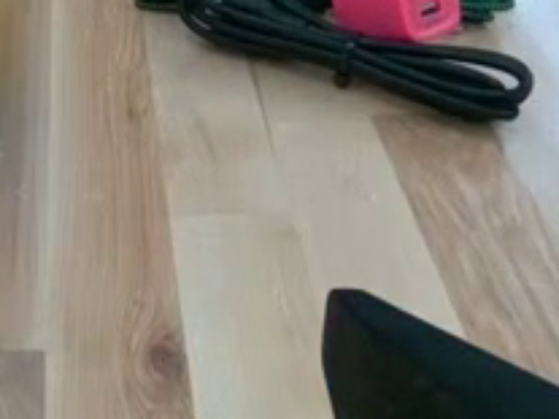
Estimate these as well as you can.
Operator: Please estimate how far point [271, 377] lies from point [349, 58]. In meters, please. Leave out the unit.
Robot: 0.159
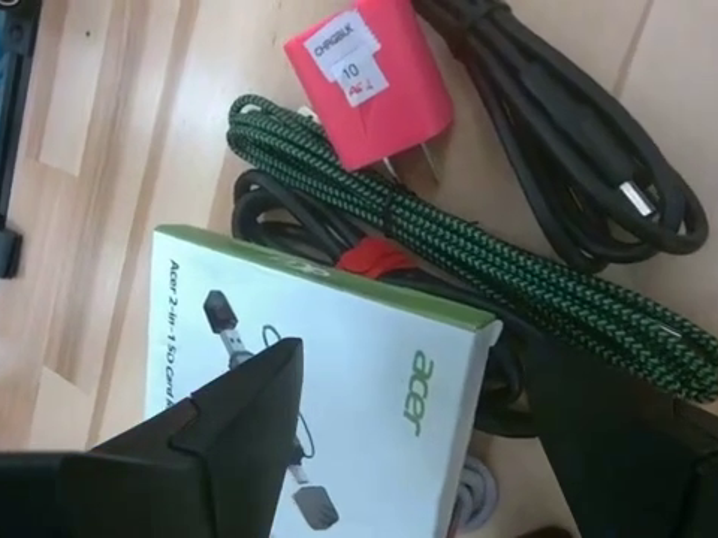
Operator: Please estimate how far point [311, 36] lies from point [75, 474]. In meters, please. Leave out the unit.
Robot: 0.117
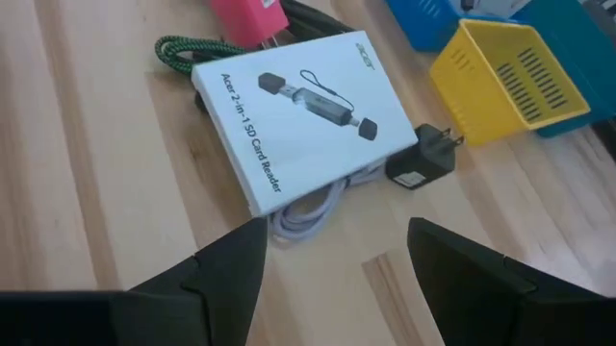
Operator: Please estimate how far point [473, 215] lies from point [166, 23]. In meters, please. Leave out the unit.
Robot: 0.279
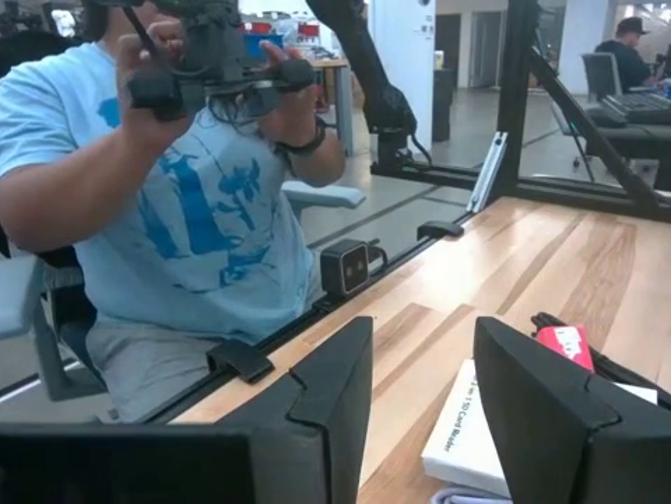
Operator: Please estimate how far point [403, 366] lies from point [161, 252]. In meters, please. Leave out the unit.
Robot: 0.332
